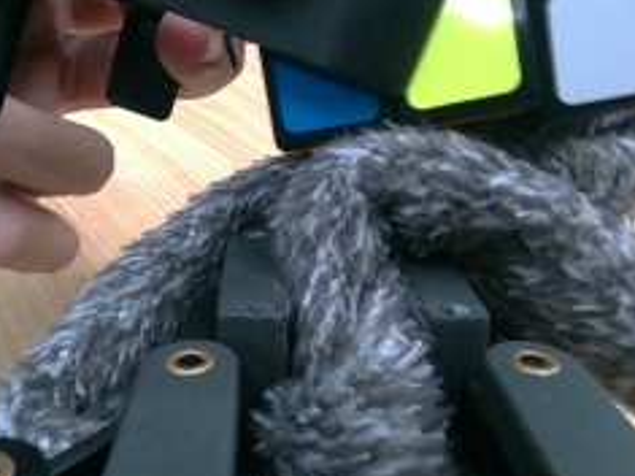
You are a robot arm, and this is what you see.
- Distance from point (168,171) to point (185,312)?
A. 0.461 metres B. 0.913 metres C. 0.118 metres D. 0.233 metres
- D.
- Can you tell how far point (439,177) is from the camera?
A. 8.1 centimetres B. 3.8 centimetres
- A.
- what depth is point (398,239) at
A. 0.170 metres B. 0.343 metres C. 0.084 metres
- C.
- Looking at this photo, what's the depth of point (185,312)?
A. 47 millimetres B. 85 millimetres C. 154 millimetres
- B.
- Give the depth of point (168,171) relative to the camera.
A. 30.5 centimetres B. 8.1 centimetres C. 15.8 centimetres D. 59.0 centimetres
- A.
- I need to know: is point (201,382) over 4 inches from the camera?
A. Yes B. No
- B.
